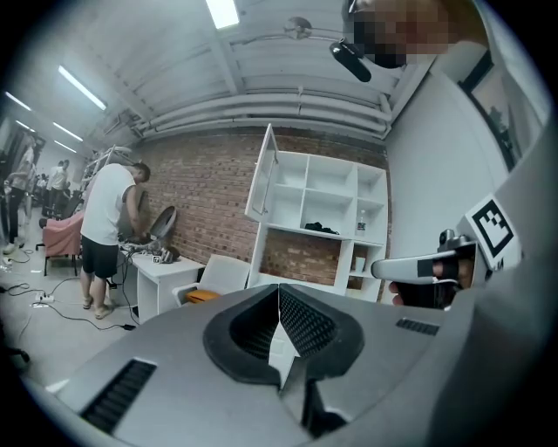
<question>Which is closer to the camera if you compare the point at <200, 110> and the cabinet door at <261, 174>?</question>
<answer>The cabinet door at <261, 174></answer>
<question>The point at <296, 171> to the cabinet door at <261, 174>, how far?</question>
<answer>569mm</answer>
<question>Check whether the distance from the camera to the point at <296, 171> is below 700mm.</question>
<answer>No</answer>
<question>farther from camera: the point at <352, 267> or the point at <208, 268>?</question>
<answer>The point at <208, 268></answer>
